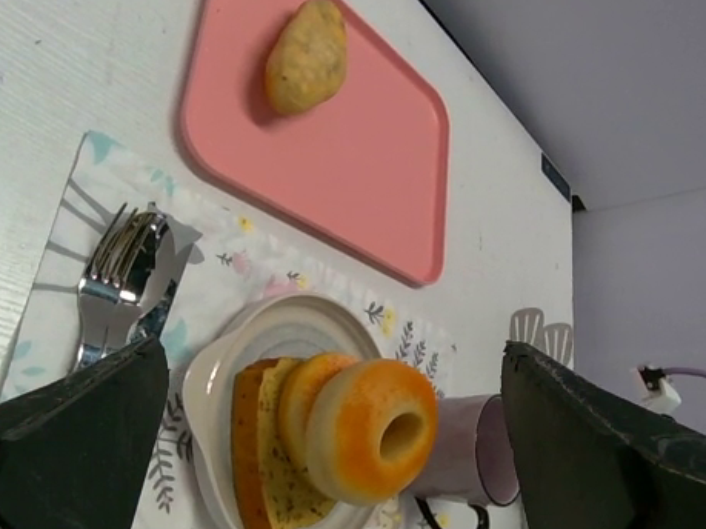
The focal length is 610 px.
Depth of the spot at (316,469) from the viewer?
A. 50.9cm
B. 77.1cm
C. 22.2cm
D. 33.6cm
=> D. 33.6cm
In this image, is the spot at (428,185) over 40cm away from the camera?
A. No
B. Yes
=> B. Yes
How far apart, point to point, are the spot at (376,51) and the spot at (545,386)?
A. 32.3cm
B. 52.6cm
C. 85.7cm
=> B. 52.6cm
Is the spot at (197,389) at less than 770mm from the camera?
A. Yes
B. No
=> A. Yes
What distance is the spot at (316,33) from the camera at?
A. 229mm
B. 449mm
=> B. 449mm
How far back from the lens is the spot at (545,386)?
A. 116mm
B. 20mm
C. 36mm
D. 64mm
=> A. 116mm
